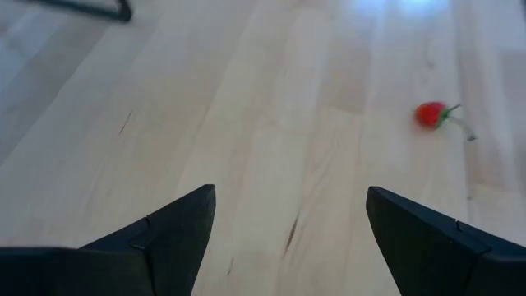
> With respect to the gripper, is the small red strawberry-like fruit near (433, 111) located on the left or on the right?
It's right for the small red strawberry-like fruit near (433, 111).
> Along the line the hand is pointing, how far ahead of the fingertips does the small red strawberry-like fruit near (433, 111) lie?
Looks like 143 mm.
